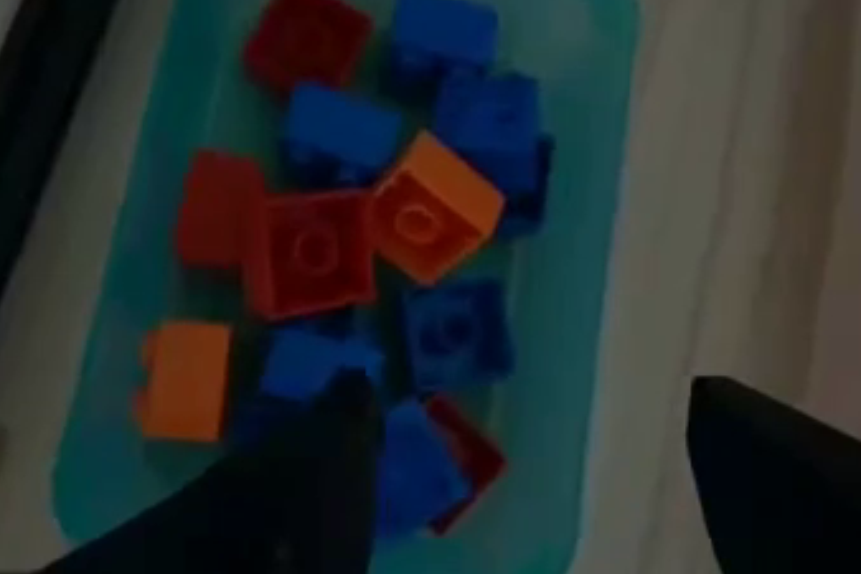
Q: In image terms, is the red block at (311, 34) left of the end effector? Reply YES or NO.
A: YES
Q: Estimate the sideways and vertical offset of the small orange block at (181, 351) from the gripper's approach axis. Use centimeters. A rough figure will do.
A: 9cm left / 4cm down
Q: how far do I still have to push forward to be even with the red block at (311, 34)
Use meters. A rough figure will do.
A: around 0.17m
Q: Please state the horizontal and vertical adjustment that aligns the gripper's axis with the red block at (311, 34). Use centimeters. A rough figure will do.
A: 6cm left / 4cm up
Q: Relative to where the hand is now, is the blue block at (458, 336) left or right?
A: left
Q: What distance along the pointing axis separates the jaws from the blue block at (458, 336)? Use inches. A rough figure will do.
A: around 5in
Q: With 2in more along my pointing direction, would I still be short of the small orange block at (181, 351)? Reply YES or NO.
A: YES
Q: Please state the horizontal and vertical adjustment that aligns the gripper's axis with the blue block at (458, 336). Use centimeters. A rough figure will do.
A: 2cm left / 5cm down
